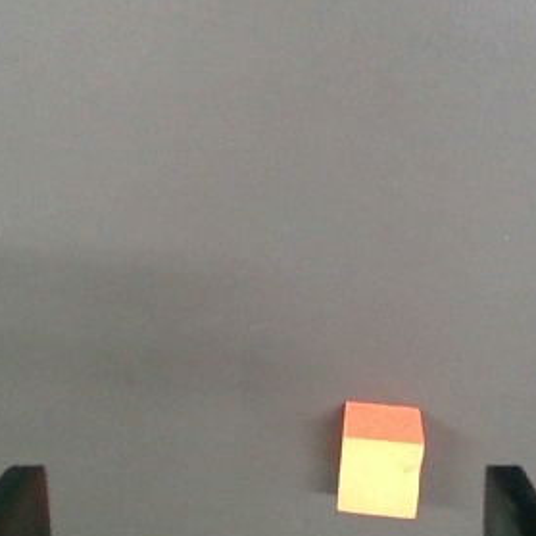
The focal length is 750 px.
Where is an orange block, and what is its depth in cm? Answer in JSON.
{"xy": [383, 437], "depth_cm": 55.4}
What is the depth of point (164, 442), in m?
0.628
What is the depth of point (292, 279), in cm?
58.8
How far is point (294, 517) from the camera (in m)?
0.632
